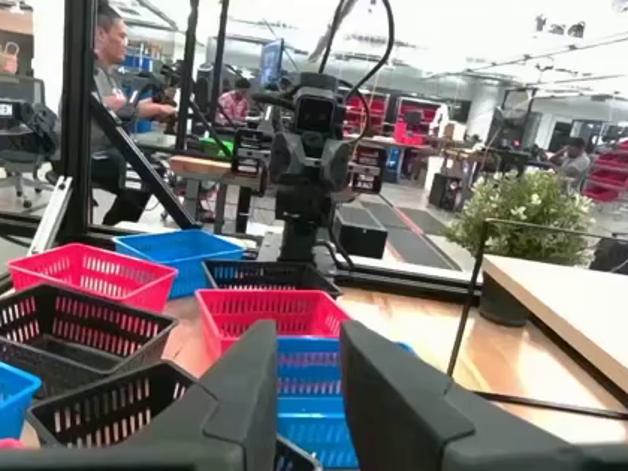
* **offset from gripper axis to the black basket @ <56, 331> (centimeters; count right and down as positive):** (-22.5, 17.6)
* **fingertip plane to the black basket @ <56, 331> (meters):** 0.333
